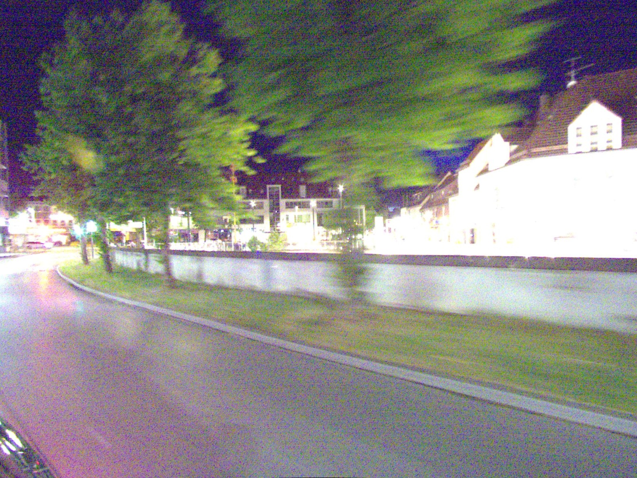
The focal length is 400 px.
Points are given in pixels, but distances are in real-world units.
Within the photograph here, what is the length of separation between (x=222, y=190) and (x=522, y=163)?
83.4 ft

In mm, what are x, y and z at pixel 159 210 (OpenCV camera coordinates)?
(-4297, -748, 10776)

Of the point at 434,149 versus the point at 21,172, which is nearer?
the point at 434,149

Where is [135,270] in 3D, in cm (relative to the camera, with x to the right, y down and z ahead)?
(-877, 146, 1912)

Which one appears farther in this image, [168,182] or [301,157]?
[168,182]

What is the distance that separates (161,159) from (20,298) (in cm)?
600

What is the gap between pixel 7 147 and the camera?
50216 mm

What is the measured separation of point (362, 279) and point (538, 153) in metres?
28.1

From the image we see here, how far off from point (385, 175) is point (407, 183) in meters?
0.57

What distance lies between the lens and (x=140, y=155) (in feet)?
34.9

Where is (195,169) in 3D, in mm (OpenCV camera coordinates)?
(-3770, -2084, 12228)

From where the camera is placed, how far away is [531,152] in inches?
1142

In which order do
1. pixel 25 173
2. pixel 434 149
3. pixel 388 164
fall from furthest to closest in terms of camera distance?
pixel 25 173
pixel 434 149
pixel 388 164

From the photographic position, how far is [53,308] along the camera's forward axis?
32.1 feet

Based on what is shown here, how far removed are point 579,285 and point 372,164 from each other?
390cm

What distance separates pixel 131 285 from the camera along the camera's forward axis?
13.9m

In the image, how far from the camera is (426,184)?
755cm

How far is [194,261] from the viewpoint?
1346cm

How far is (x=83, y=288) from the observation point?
13.8 m

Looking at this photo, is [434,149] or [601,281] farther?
[434,149]

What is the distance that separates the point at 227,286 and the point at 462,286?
23.9 ft

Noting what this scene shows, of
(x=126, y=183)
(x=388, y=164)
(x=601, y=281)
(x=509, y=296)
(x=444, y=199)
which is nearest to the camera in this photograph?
(x=601, y=281)

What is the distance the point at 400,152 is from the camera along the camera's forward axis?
738 cm
